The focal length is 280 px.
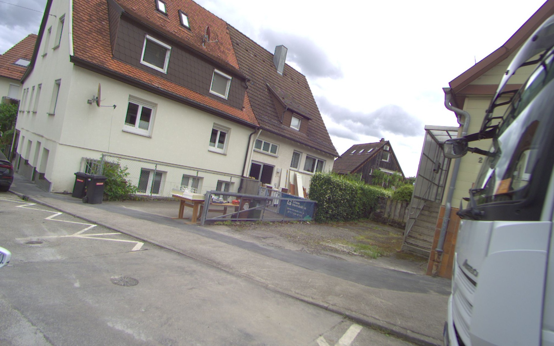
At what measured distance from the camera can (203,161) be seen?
1485 cm

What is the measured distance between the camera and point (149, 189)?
1323 cm

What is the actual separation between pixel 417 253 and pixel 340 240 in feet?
7.88

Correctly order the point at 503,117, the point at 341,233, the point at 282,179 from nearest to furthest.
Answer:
the point at 503,117 < the point at 341,233 < the point at 282,179

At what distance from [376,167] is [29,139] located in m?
34.3

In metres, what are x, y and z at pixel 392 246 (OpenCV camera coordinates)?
(4.00, 2.21, 9.98)

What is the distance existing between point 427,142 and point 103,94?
12.0m

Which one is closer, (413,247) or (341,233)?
(413,247)

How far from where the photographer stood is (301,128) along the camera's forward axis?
20.9m

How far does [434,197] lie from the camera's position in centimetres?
1231

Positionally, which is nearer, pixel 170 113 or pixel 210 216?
pixel 210 216

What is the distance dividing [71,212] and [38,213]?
704 millimetres

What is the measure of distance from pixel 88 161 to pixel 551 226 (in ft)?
43.9

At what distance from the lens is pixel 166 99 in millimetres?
12923

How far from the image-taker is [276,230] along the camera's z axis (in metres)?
9.28

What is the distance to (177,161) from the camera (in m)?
13.8

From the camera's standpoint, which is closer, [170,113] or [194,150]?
[170,113]

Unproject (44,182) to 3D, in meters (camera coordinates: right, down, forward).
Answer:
(-9.47, 0.08, 11.56)

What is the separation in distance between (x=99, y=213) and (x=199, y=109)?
7660 millimetres

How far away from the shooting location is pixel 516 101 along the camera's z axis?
6.76 ft

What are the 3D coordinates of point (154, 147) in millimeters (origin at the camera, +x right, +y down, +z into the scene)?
(-5596, -1438, 12887)

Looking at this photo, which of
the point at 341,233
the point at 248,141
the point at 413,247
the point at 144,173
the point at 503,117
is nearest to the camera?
the point at 503,117

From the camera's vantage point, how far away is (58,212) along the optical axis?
25.6 feet
